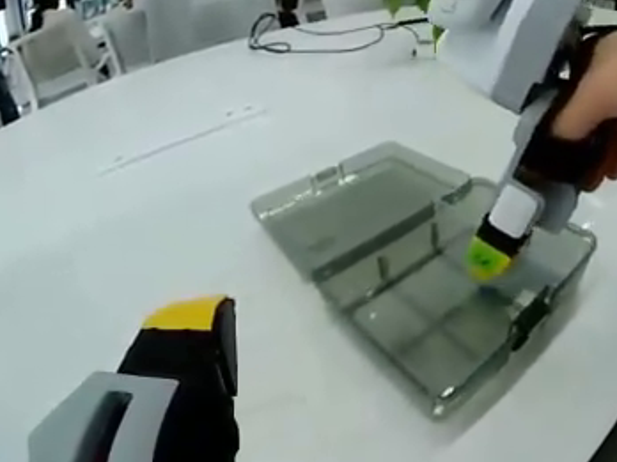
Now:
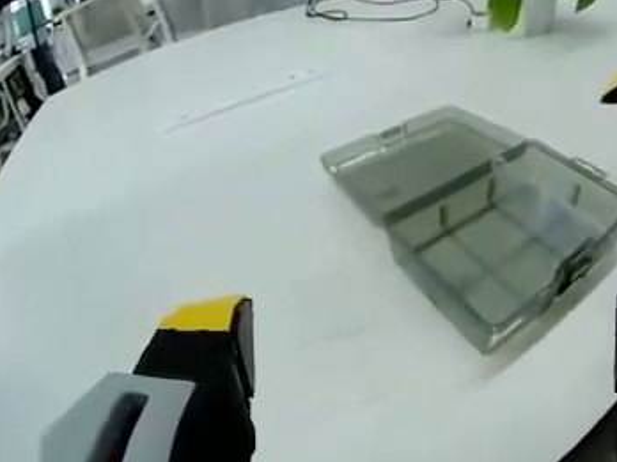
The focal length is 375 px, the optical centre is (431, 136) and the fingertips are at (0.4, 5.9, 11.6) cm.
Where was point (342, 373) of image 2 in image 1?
[280, 445]
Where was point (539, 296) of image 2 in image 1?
[494, 352]
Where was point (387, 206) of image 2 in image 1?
[321, 259]
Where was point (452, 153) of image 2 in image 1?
[393, 195]
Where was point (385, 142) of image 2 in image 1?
[320, 185]
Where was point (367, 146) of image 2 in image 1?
[301, 189]
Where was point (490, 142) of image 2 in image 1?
[433, 182]
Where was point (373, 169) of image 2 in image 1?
[306, 216]
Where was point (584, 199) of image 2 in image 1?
[538, 240]
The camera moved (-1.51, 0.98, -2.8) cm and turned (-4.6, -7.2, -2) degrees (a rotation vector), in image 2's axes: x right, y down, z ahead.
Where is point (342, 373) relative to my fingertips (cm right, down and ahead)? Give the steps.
Same point in image 1: (280, 445)
Lens distortion: too large to triangulate
Depth ≈ 19.6 cm
Right of the camera ≈ -5.5 cm
Down from the camera ≈ 14.9 cm
Offset = (right, down, depth) − fingertips = (-5.5, 14.9, 19.6) − (0.4, 5.9, 11.6) = (-5.9, 9.0, 8.0) cm
Between the fingers? no
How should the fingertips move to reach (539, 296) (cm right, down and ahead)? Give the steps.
Same point in image 1: (494, 352)
Lens distortion: too large to triangulate
Depth ≈ 20.2 cm
Right of the camera ≈ 6.5 cm
Down from the camera ≈ 9.6 cm
Offset = (right, down, depth) − fingertips = (6.5, 9.6, 20.2) − (0.4, 5.9, 11.6) = (6.1, 3.7, 8.6) cm
Between the fingers? no
